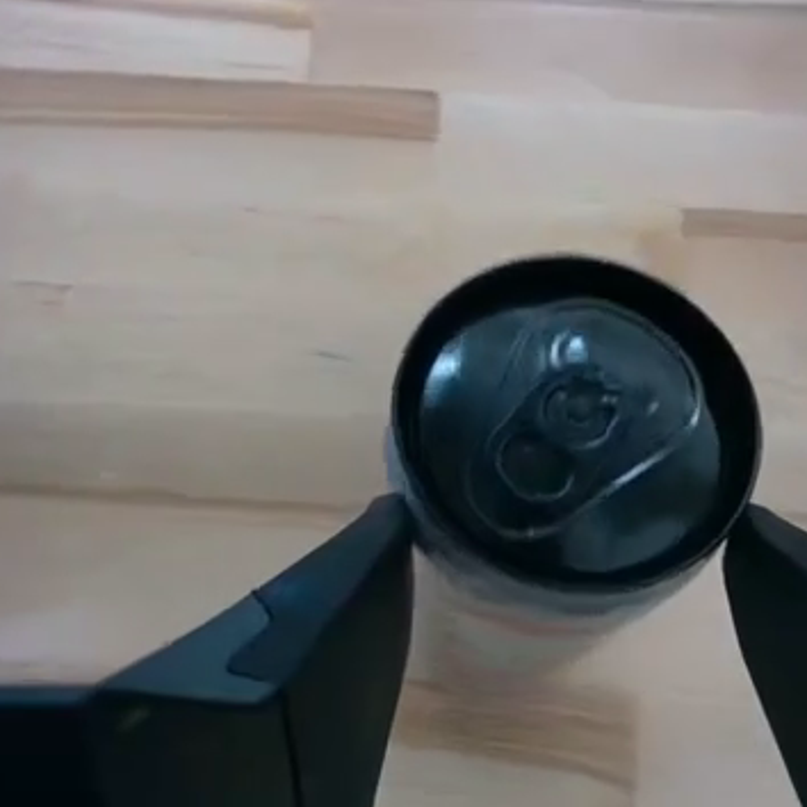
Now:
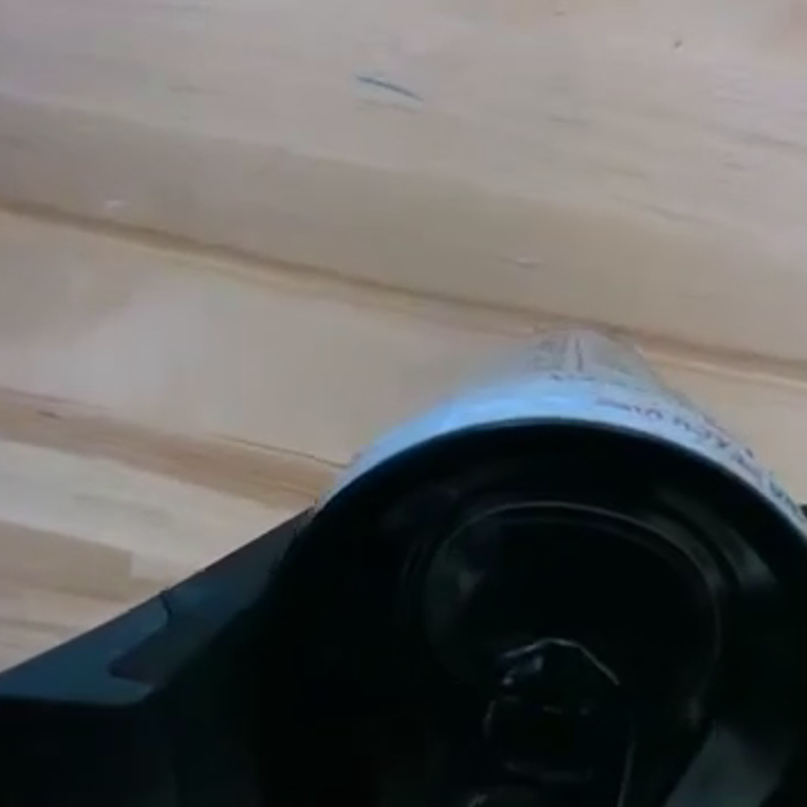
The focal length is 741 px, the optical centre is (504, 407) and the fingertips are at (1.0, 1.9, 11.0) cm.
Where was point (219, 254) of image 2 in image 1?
[203, 504]
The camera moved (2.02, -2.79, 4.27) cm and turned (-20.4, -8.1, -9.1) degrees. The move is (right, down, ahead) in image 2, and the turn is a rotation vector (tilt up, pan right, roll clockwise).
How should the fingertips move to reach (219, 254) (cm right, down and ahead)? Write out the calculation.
In image 1: (203, 504)
Lens distortion: small
With the camera's turn undone = (203, 504) rotated by (20.4, 8.1, 9.1) degrees = (323, 199)
Shift in x = 323 - 219 = 104 px
Pixels from centre = 323 - 504 = -181 px
Depth = (focal length * move right - pixels from centre * move ahead) / shift = (741 * 2.02 - (-181) * 4.27) / 104 = (1496.82 - (-772.87)) / 104 = 2269.69 / 104 = 21.8 cm
Right of the camera = (x - centre x) * depth / focal length = (219 - 504) * 21.8 / 741 = -8.4 cm
Down from the camera = (y - centre y) * depth / focal length = (254 - 407) * 21.8 / 741 = -4.5 cm
From the fingertips = (right, down, depth) - fingertips = (-8.4, -4.5, 21.8) - (1.0, 1.9, 11.0) = (-9.4, -6.4, 10.8) cm
Between the fingers? no
